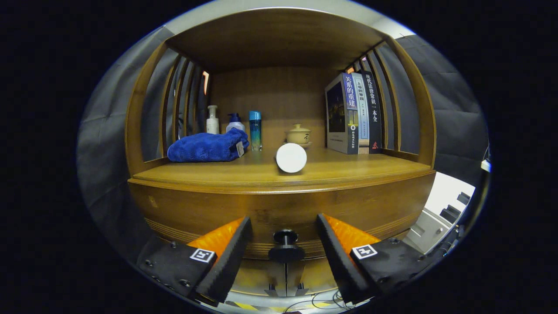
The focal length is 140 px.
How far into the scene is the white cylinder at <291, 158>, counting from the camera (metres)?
About 0.18 m
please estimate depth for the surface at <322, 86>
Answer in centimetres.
About 47 cm
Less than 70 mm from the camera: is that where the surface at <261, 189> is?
No
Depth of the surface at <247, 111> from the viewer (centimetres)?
About 49 cm
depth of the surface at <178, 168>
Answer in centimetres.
About 21 cm
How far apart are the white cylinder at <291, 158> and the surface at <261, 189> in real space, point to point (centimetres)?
About 6 cm
